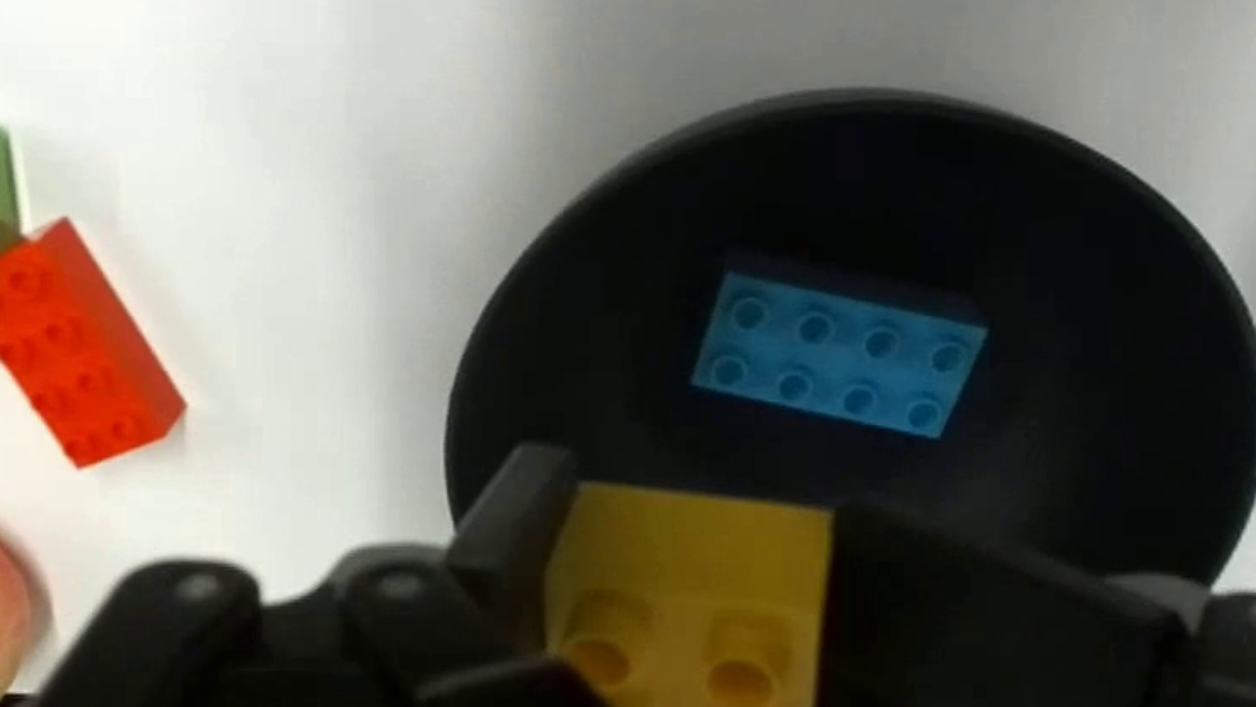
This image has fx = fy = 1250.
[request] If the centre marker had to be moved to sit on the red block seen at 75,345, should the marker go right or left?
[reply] Left.
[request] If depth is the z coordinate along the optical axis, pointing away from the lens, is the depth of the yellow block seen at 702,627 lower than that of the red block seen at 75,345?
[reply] Yes.
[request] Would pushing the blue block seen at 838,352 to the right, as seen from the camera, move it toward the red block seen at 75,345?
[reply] No.
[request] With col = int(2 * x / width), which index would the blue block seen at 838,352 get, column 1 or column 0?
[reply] Column 1.
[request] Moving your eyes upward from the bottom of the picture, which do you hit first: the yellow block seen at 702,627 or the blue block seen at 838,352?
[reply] The yellow block.
